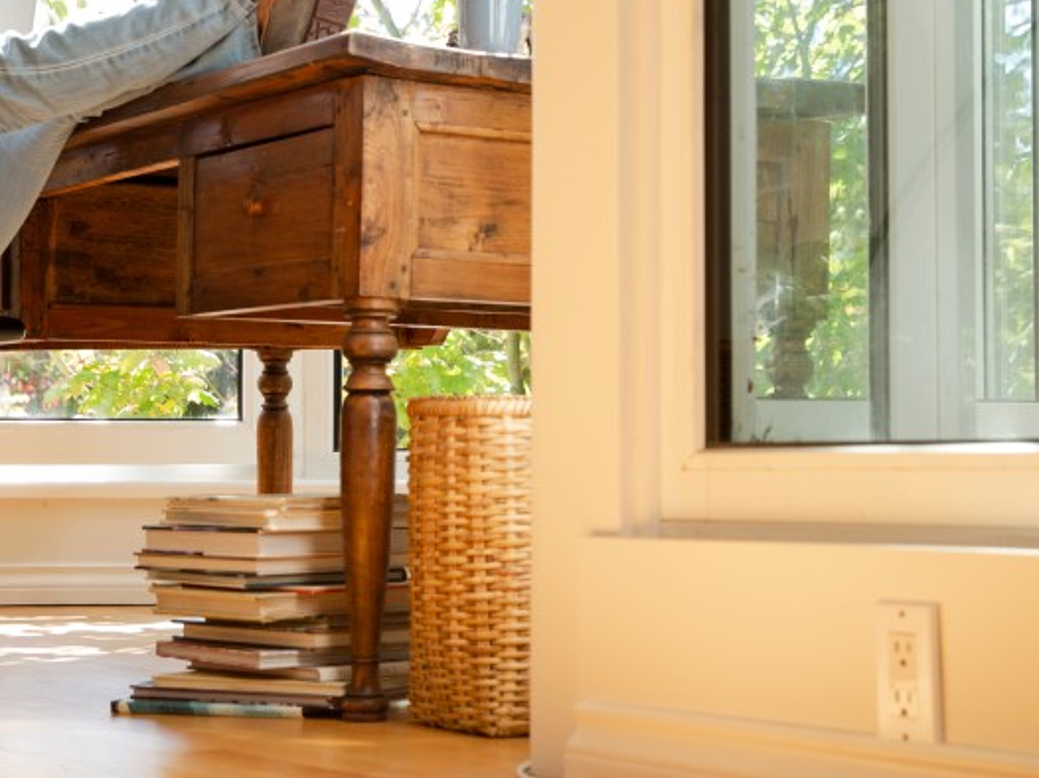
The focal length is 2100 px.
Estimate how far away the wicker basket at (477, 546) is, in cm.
235.9
